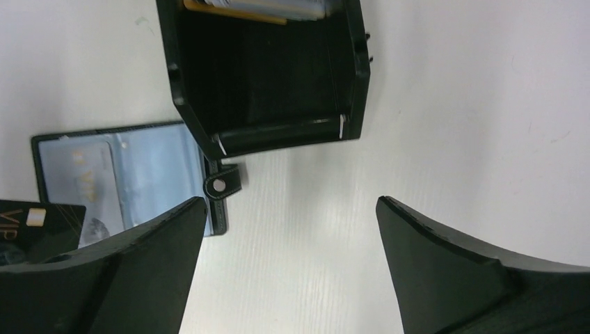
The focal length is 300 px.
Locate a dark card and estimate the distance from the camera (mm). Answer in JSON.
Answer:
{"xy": [38, 219], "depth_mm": 204}

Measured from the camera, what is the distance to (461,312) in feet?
0.247

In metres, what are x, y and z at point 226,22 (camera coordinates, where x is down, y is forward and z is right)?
(-0.121, 0.248, -0.056)

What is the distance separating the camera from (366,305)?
0.900 ft

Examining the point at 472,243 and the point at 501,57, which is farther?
the point at 501,57

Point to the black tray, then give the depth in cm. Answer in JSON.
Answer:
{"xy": [264, 76], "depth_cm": 25.3}

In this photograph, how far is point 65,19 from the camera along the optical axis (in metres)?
0.248

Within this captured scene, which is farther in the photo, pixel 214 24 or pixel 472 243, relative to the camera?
pixel 214 24

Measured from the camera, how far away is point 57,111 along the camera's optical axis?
25.6 cm

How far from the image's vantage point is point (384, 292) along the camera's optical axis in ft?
0.896

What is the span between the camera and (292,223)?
0.267 meters

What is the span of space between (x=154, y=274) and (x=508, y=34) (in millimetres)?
309

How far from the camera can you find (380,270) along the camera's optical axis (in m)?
0.271

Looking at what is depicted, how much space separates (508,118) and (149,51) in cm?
31.1

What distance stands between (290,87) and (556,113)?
229 mm

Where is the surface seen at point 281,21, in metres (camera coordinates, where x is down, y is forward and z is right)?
(-0.121, 0.247, -0.010)

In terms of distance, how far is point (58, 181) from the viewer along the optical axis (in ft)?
0.826

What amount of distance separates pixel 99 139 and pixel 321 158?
188 mm
